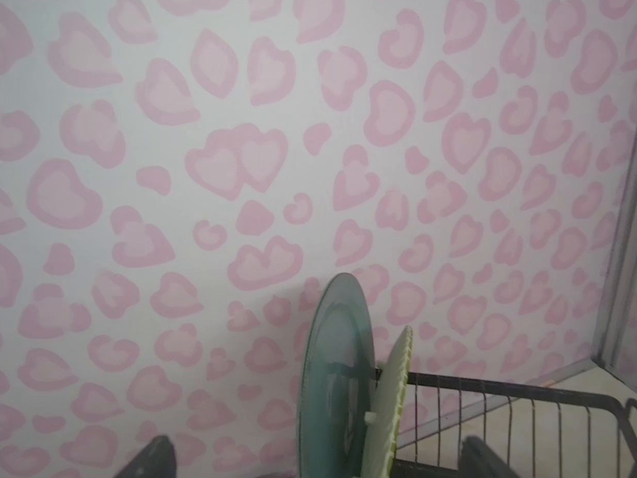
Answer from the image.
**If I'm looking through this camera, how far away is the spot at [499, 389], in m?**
The spot at [499, 389] sits about 0.378 m away.

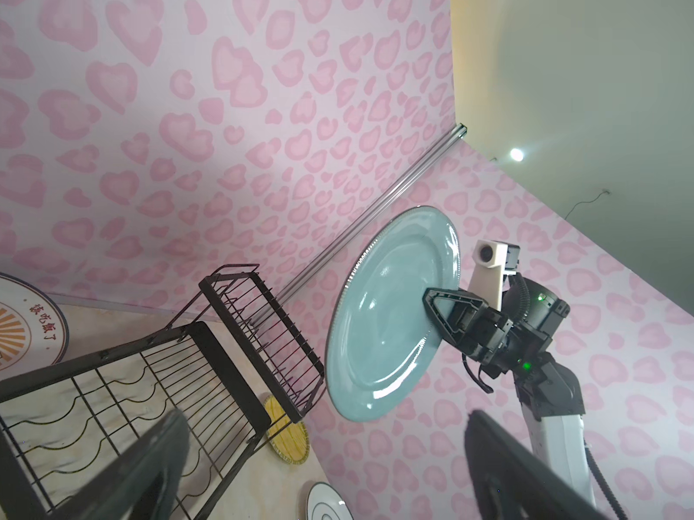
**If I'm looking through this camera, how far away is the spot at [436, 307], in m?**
The spot at [436, 307] sits about 0.371 m away.

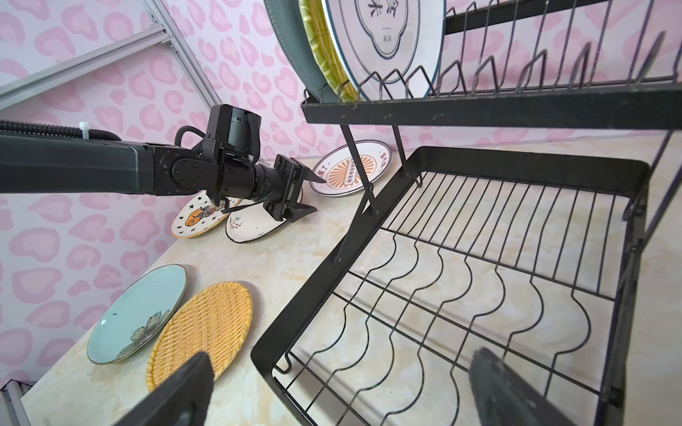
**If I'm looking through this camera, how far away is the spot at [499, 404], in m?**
The spot at [499, 404] sits about 0.073 m away.

